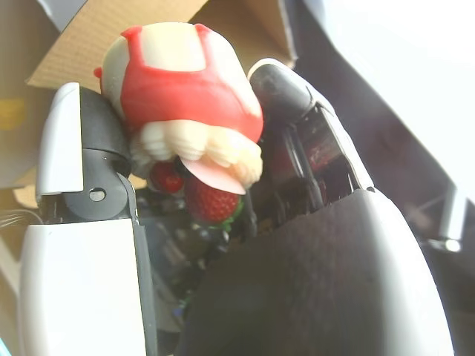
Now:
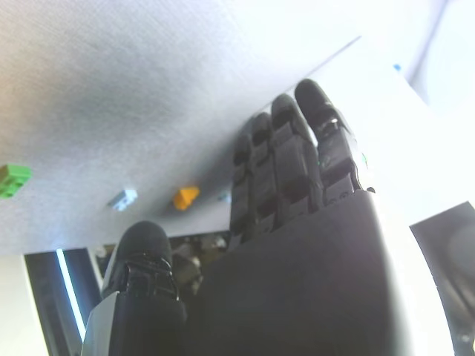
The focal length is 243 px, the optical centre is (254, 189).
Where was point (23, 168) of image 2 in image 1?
out of view
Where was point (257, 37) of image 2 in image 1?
out of view
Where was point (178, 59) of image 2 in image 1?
out of view
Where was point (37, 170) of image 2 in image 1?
out of view
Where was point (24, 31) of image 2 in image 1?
out of view
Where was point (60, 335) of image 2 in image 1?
out of view
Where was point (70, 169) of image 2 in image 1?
out of view
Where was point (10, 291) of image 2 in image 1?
out of view
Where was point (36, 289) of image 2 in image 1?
out of view
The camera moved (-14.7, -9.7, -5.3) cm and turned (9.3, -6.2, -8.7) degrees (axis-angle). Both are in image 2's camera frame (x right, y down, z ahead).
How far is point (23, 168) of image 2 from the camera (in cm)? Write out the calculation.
In image 1: out of view, so can't triangulate
Depth ≈ 19.1 cm
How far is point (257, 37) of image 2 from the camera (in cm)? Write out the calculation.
In image 1: out of view, so can't triangulate
Depth ≈ 19.2 cm
